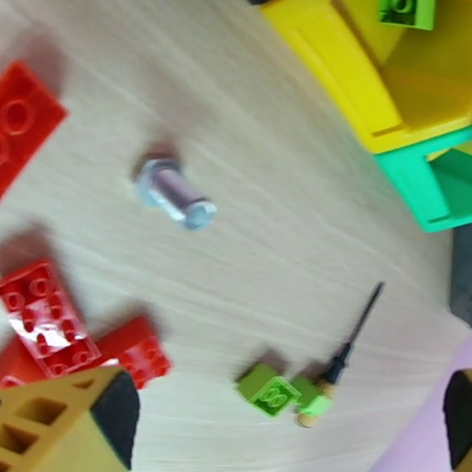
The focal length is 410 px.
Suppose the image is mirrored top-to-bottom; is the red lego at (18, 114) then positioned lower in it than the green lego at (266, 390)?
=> yes
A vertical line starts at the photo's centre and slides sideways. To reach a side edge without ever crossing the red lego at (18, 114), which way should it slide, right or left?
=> right
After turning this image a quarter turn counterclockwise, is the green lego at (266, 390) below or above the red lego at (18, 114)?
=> above
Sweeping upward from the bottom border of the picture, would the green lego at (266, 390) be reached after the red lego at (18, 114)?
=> no
